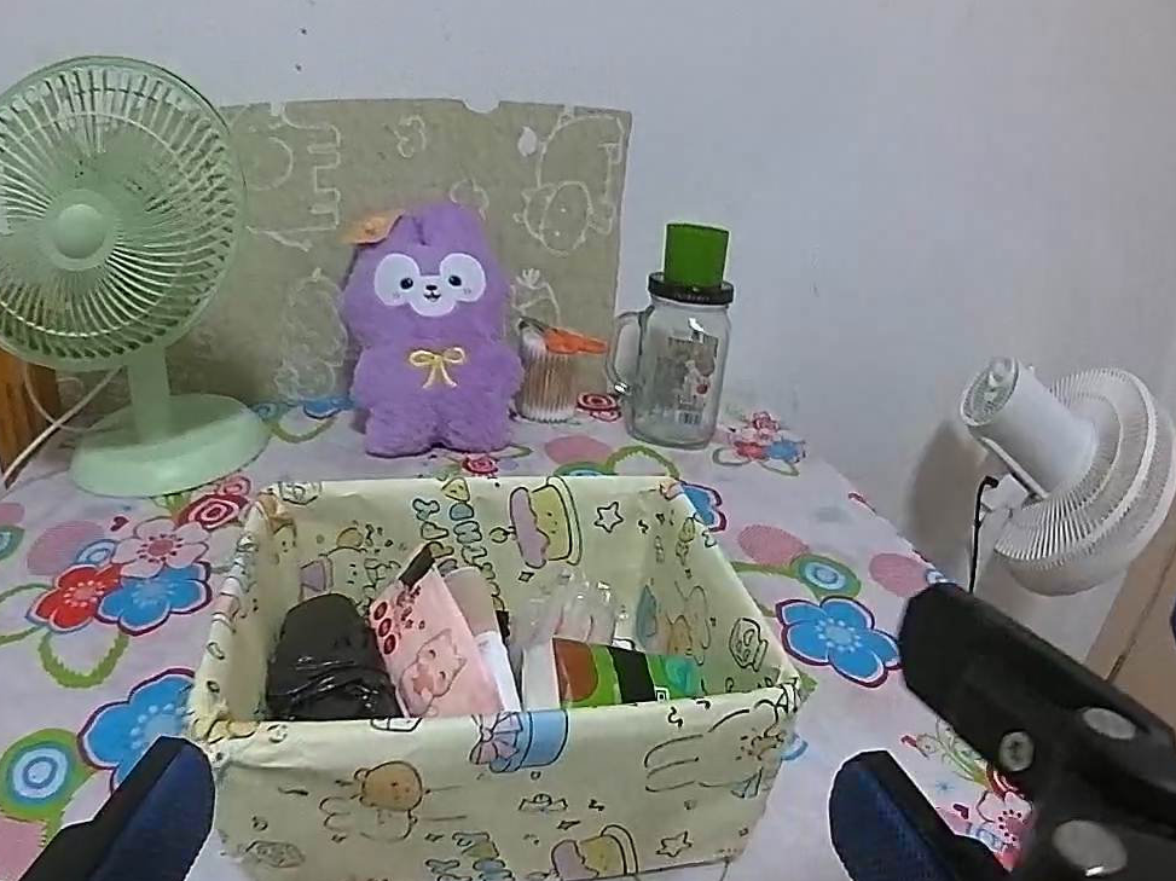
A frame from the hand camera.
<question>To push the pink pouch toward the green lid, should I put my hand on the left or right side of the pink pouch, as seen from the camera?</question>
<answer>left</answer>
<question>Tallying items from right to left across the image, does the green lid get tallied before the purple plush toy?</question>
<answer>yes</answer>
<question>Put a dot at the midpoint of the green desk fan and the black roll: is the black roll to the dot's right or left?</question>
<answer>right</answer>
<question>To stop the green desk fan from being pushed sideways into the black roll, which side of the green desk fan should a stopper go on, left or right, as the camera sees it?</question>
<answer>right</answer>
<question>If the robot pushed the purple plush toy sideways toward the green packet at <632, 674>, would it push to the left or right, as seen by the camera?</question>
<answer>right</answer>
